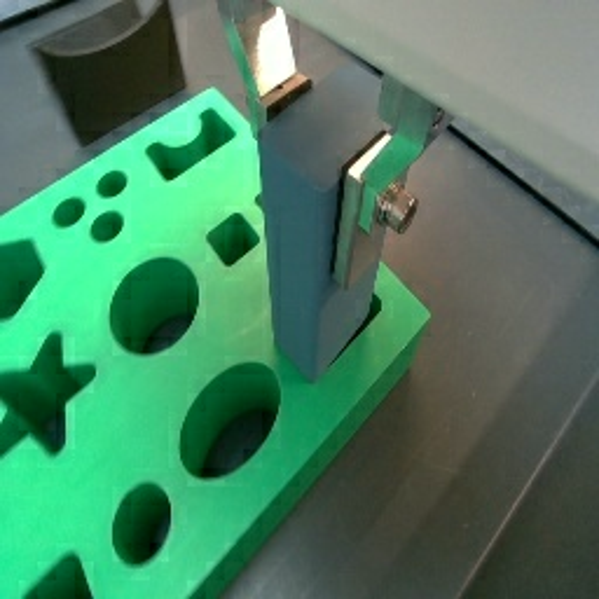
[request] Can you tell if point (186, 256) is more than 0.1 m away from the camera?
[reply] Yes
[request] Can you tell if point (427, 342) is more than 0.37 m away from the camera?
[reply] No
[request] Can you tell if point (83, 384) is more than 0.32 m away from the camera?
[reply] No
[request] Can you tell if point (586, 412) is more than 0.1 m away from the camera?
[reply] Yes
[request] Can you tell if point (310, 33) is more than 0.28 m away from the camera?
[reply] Yes
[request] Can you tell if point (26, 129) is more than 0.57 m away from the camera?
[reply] No
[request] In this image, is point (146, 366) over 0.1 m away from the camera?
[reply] Yes
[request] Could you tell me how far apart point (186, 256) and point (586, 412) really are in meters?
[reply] Roughly 0.264 m
